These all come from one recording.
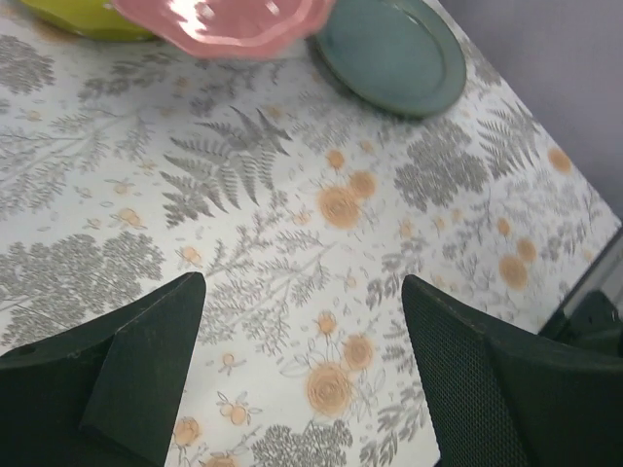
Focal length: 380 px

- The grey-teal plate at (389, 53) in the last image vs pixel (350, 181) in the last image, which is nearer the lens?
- Pixel (350, 181) in the last image.
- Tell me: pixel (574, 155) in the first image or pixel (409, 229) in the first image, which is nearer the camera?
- Pixel (409, 229) in the first image.
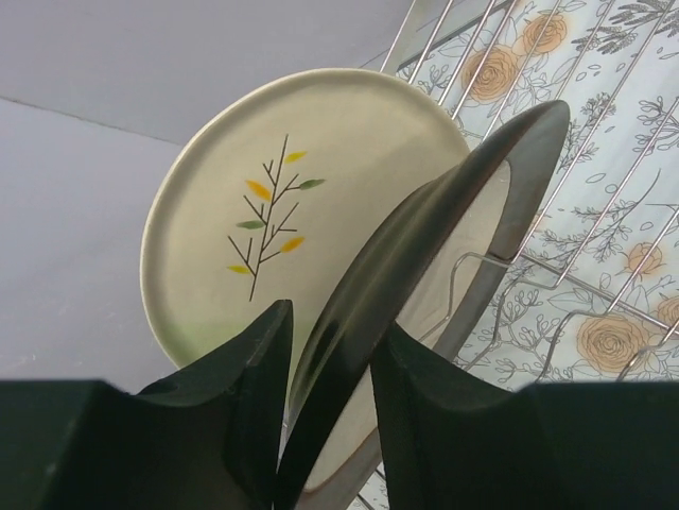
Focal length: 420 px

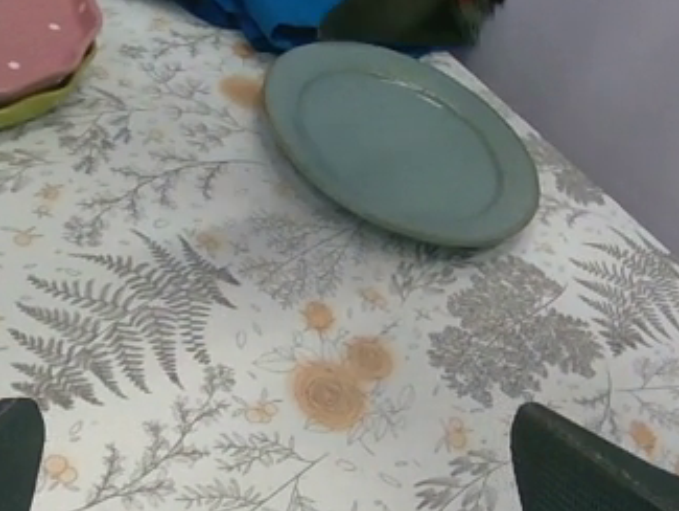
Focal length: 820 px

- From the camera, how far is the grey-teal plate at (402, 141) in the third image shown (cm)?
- Approximately 62.9 cm.
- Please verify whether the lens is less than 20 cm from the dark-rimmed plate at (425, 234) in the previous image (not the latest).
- Yes.
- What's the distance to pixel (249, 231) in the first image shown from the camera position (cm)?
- Approximately 34.6 cm.
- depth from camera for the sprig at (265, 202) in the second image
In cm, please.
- Approximately 21.6 cm.
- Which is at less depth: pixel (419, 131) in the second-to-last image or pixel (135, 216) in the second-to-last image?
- Pixel (419, 131) in the second-to-last image.
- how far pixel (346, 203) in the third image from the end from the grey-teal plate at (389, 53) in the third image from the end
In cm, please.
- Approximately 22.6 cm.
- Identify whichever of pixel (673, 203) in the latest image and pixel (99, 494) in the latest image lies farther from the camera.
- Pixel (673, 203) in the latest image.
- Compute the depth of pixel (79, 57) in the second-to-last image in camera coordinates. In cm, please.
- Approximately 28.0 cm.
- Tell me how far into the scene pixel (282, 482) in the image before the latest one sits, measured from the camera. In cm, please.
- Approximately 10.7 cm.
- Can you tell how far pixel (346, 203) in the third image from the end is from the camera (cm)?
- Approximately 39.0 cm.
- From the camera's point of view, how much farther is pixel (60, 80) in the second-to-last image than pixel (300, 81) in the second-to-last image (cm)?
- Approximately 9.8 cm.
